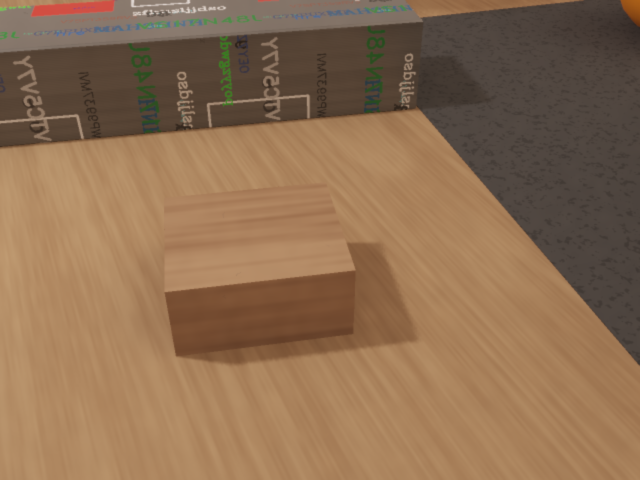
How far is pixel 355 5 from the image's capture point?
0.281 meters

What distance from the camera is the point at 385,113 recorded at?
289mm

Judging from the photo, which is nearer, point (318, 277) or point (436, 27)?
point (318, 277)

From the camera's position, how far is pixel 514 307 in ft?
0.646

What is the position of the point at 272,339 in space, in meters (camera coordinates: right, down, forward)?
(-0.012, 0.026, 0.185)

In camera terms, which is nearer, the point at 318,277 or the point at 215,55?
the point at 318,277

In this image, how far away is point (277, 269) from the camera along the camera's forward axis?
0.176 metres

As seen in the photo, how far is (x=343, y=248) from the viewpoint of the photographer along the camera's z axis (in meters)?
0.182

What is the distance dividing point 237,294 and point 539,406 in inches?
3.02

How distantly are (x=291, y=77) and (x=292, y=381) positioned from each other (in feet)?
0.448

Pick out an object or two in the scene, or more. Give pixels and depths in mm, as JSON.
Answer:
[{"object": "block", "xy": [256, 268], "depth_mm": 176}]

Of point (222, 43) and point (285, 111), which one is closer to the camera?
point (222, 43)

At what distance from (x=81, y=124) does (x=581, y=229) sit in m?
0.181

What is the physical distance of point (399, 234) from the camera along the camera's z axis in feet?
0.734

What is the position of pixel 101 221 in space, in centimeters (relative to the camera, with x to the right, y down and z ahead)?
(-7.0, -0.6, 23.0)

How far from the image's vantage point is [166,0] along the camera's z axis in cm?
28.6

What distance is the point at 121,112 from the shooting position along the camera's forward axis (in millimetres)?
268

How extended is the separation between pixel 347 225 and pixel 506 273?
0.052m
